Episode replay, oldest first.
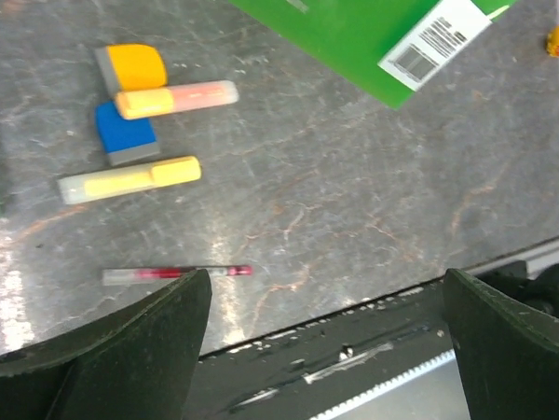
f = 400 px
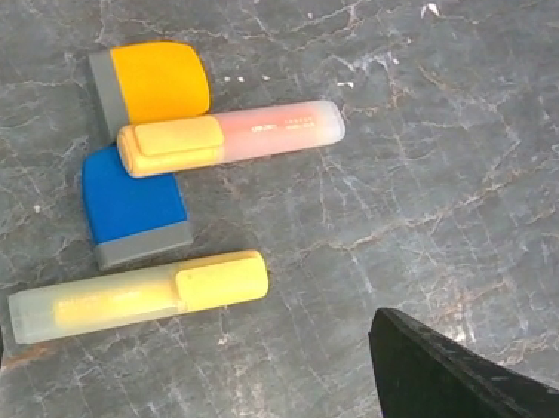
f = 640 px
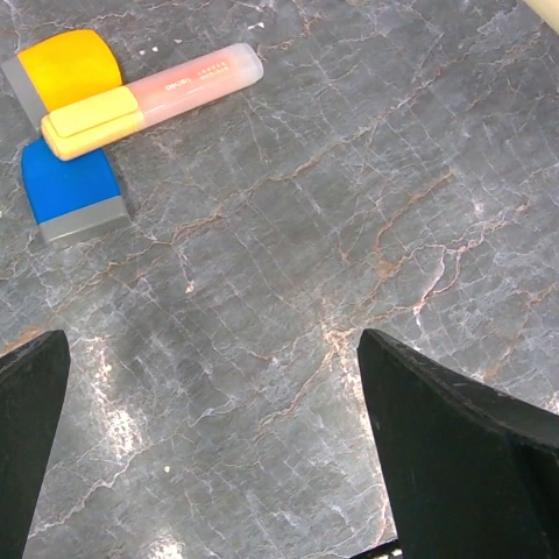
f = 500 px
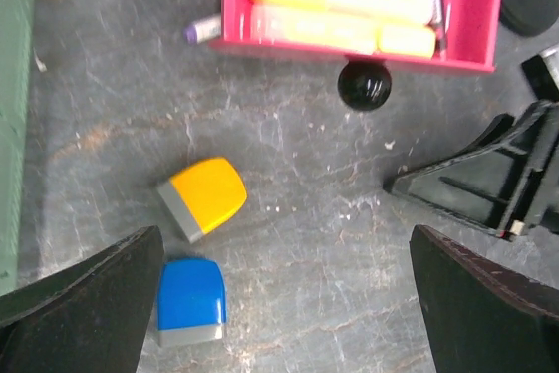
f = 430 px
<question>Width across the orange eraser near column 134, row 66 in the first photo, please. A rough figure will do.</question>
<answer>The orange eraser near column 134, row 66 in the first photo measures 0.05 metres across.</answer>
